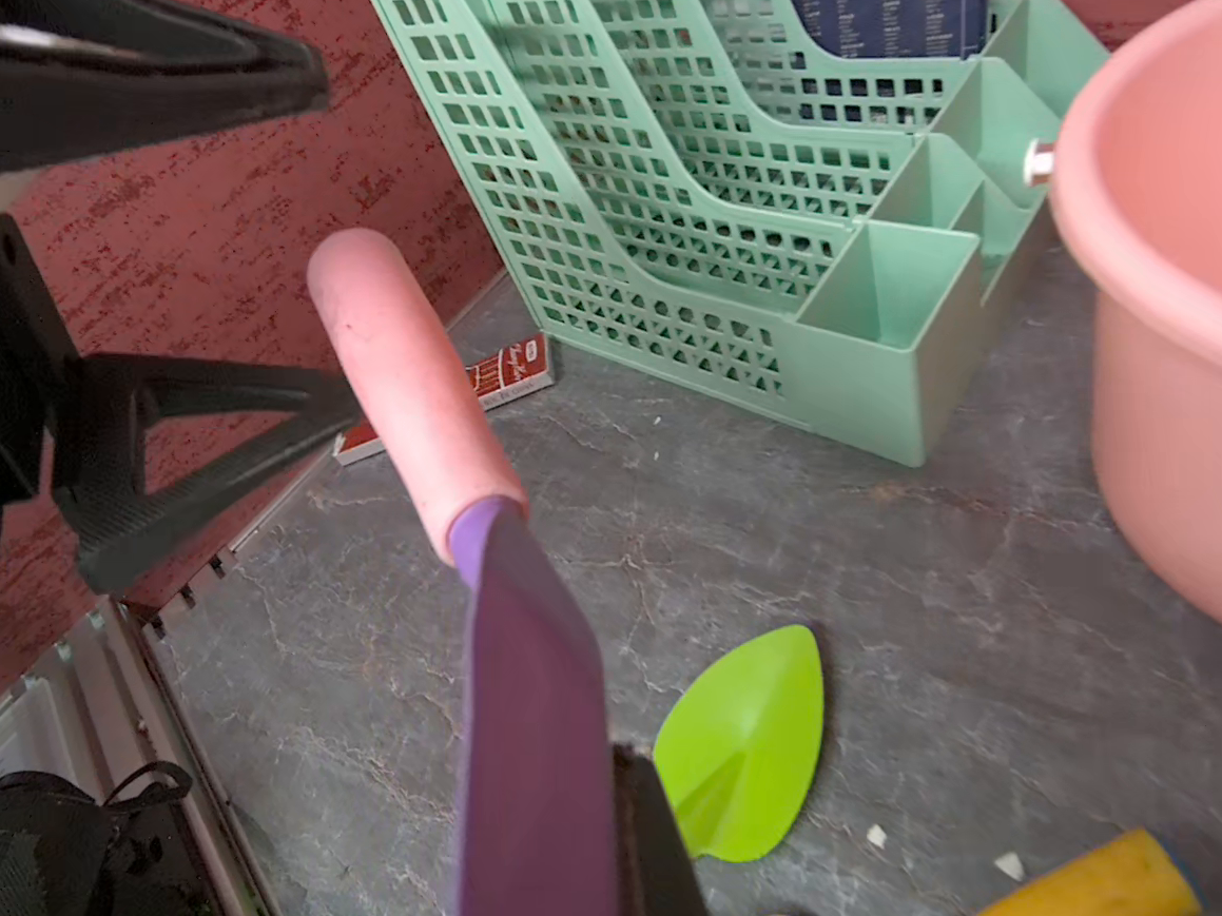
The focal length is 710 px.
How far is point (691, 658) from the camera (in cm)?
37.7
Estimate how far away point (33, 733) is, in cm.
52.2
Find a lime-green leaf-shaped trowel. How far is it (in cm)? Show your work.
Location: (742, 733)
Endpoints: (661, 728), (819, 751)
Size in pixels = sqrt((819 - 661)^2 + (751 - 728)^2) = 160 px
Real size: about 7.4 cm
Depth = focal length * real size / size in pixels = 710 * 7.4 / 160 = 32.8 cm
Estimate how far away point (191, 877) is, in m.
0.392
